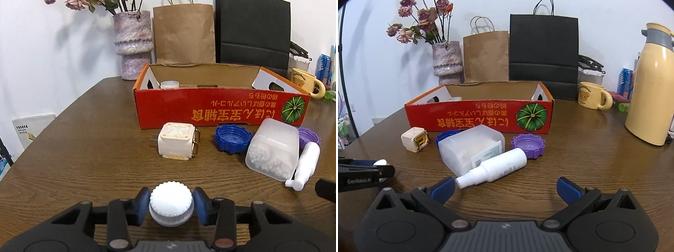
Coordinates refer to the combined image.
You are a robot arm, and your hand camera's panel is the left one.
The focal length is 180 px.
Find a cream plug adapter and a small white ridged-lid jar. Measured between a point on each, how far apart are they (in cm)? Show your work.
Cream plug adapter: at (176, 141), depth ≈ 21.8 cm
Small white ridged-lid jar: at (171, 206), depth ≈ 13.5 cm
Difference in the image plane ≈ 5.3 cm
Depth difference = 21.8 - 13.5 = 8.3 cm
Straight-line distance = √(difference in the image plane² + depth difference²) = √(5.3² + 8.3²) = 9.8 cm
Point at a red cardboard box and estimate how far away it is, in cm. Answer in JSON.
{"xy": [221, 107], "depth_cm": 27.8}
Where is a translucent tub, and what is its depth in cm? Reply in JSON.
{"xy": [272, 151], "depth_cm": 18.5}
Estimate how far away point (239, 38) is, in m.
0.466
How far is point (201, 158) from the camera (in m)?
0.237
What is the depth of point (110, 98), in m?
0.442
